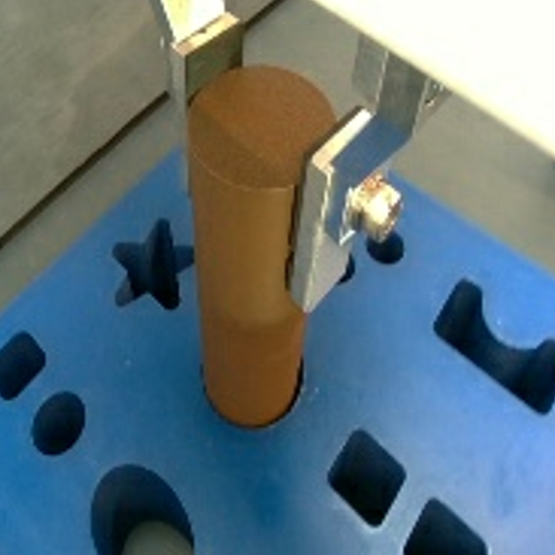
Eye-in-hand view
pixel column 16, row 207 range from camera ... 30.6 cm.
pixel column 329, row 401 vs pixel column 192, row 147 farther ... Pixel column 329, row 401.
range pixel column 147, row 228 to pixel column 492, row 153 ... 24.7 cm.
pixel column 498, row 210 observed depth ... 32.4 cm.
